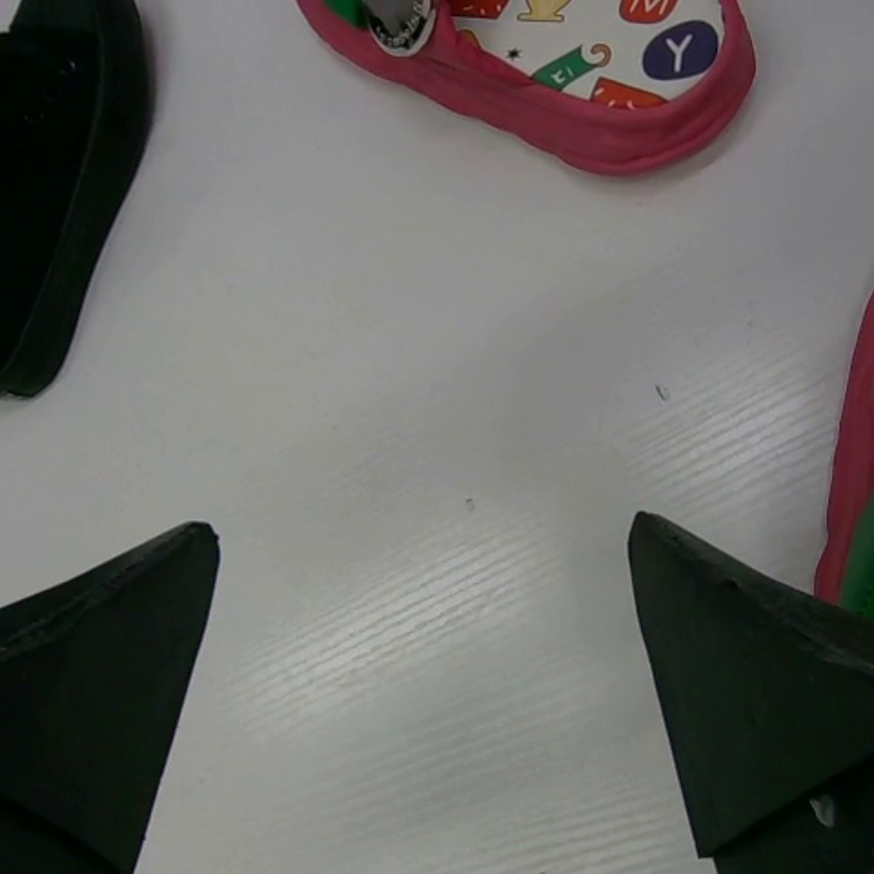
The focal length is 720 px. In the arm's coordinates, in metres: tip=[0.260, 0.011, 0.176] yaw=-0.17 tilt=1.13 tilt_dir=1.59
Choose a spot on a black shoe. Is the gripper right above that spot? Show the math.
Black shoe: pixel (28, 181)
Where the gripper would land: (573, 569)
Error right in the picture ≈ -0.261 m
Error up in the picture ≈ 0.200 m
Picture right, in the arm's axes = (cos(yaw), sin(yaw)) = (cos(-0.17), sin(-0.17)) = (0.986, -0.169)
Picture up, in the arm's axes = (-sin(yaw), cos(yaw)) = (0.169, 0.986)
Move = error right × picture right + error up × picture up = -0.261 × (0.986, -0.169) + 0.200 × (0.169, 0.986) = (-0.224, 0.241) m
Goal = tip + move = (0.260, 0.011) + (-0.224, 0.241) = (0.036, 0.252) m
Length of the move = √((-0.224)² + 0.241²) = 0.329 m
Lined up (within 0.02 m)? 0.329 ≥ 0.02, so no
